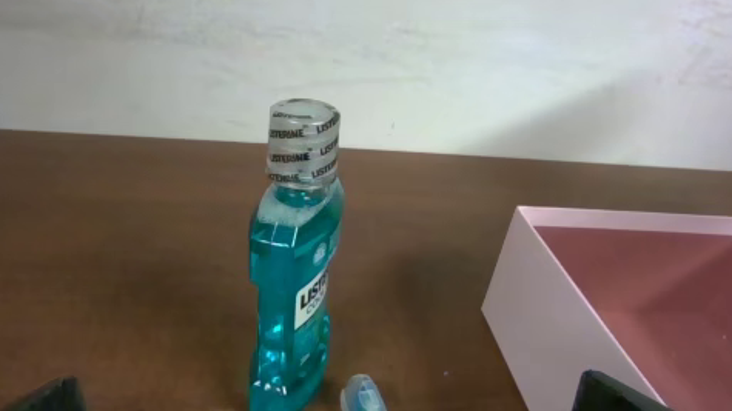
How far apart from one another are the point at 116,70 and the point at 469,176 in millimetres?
426

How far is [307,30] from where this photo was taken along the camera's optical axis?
1.841 feet

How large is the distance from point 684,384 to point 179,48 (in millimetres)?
558

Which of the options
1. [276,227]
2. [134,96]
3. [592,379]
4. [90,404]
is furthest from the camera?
[134,96]

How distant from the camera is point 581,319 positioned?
0.278 metres

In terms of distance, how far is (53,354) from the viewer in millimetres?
294

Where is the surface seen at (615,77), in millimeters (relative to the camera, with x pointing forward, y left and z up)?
(637, -305, 156)

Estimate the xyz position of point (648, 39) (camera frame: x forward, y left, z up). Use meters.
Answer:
(0.618, -0.333, 0.197)

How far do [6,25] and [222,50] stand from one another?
229 millimetres

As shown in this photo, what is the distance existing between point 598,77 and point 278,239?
55.4 cm

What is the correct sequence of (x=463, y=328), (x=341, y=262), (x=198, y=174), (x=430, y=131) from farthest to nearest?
(x=430, y=131)
(x=198, y=174)
(x=341, y=262)
(x=463, y=328)

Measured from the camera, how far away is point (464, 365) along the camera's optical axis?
33.6 cm

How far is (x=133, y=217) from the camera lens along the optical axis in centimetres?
43.8

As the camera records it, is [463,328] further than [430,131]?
No

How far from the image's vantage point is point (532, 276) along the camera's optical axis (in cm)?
32.9

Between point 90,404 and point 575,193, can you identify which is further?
point 575,193

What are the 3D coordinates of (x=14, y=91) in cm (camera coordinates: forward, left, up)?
(54.9, 40.2, 13.1)

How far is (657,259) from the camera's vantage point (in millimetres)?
381

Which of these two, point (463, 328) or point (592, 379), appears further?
point (463, 328)

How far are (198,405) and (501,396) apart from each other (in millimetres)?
187

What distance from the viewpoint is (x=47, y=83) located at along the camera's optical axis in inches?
21.66

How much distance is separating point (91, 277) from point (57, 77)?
30.9cm

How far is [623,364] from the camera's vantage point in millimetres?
241
